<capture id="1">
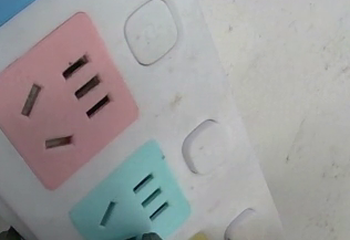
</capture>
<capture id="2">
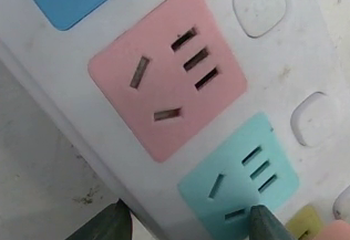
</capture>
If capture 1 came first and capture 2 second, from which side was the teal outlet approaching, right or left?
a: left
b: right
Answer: a
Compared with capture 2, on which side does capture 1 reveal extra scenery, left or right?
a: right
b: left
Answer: a
